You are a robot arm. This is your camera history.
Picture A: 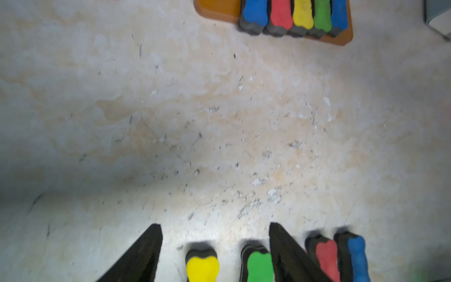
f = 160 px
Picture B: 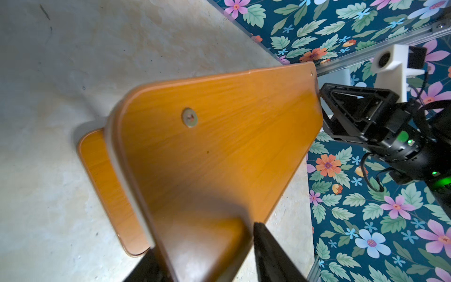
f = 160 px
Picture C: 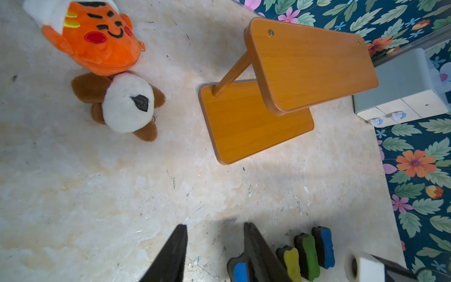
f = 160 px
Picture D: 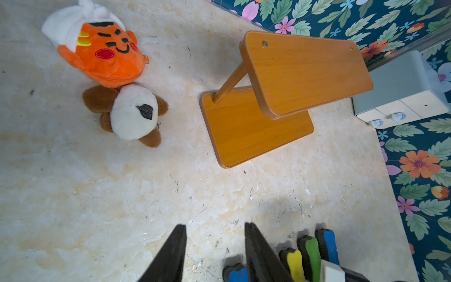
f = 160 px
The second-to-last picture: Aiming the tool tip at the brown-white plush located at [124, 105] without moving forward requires 11.3 centimetres left and 3.9 centimetres up.
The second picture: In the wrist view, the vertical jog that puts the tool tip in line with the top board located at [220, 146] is 4.8 centimetres up.
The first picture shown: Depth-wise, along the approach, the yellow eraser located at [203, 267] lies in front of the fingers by 3.5 centimetres.
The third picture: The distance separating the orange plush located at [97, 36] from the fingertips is 21.9 centimetres.
